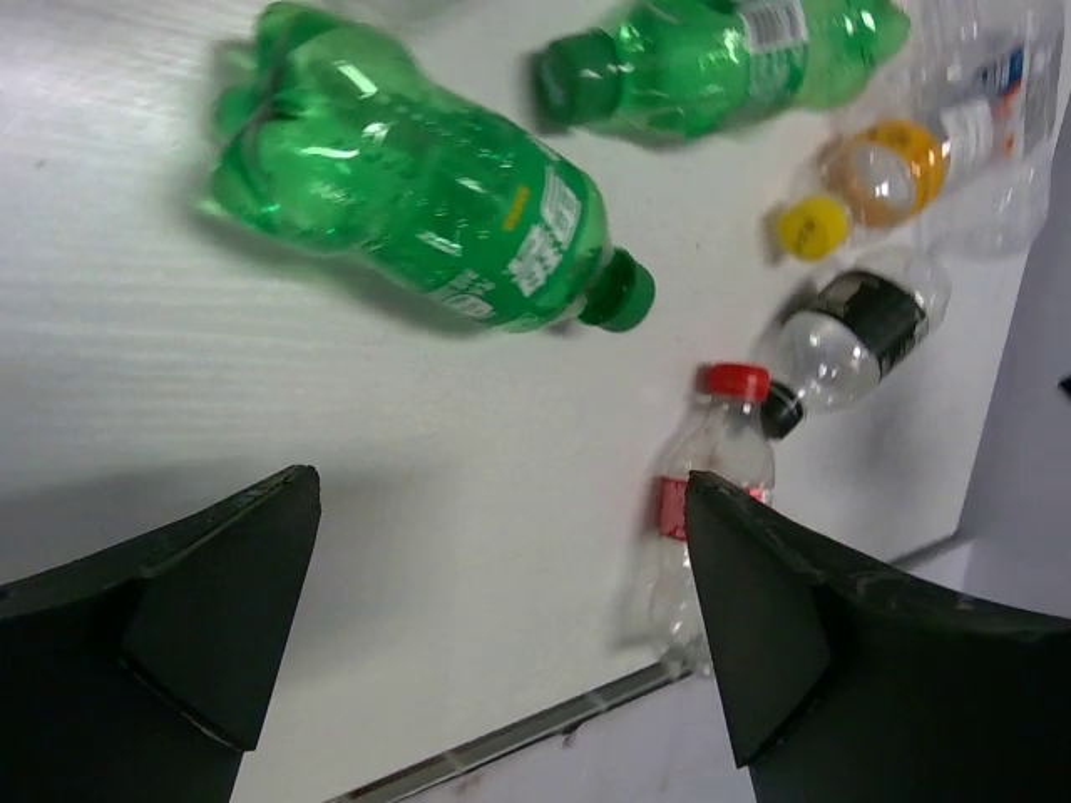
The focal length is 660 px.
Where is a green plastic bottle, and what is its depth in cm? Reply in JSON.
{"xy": [355, 158], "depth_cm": 15.9}
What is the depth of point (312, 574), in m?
0.24
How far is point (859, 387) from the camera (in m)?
0.36
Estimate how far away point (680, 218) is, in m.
0.32
